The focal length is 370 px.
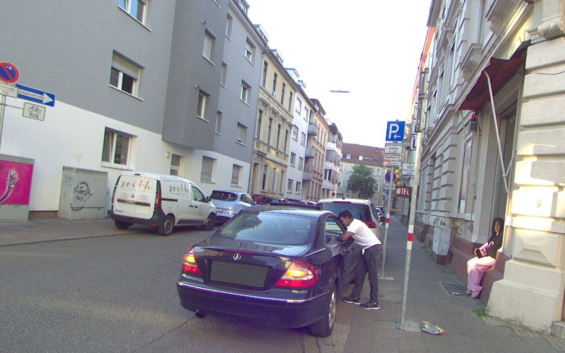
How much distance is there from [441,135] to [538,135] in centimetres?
917

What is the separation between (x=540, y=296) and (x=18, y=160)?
11.7 meters

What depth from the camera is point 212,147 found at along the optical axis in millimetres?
18852

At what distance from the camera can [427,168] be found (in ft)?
66.2

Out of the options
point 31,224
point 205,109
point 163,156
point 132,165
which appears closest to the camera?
point 31,224

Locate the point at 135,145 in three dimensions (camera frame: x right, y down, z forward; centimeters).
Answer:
(-585, -118, 1506)

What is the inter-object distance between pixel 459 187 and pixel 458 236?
1394mm

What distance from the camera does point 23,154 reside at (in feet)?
34.5

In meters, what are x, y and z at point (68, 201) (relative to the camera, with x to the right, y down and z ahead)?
(-6.59, 0.74, 11.64)

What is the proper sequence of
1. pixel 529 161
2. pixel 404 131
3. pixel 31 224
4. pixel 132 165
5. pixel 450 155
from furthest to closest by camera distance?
pixel 132 165, pixel 450 155, pixel 31 224, pixel 404 131, pixel 529 161

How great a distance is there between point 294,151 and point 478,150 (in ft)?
101

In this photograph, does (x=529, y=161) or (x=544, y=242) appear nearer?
(x=544, y=242)

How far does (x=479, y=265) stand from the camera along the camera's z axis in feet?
20.6

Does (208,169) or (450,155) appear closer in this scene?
(450,155)

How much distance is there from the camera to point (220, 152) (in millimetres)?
22052

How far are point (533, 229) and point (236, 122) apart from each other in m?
20.4

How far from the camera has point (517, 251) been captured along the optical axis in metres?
5.07

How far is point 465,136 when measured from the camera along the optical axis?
10.2 m

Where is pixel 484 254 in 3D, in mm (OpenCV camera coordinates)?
(3650, 1353, 6407)

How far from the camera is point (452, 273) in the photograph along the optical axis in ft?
28.4

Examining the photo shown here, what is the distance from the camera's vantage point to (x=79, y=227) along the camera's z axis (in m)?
10.7

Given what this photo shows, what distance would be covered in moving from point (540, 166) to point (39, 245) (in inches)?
375

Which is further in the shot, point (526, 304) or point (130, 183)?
point (130, 183)
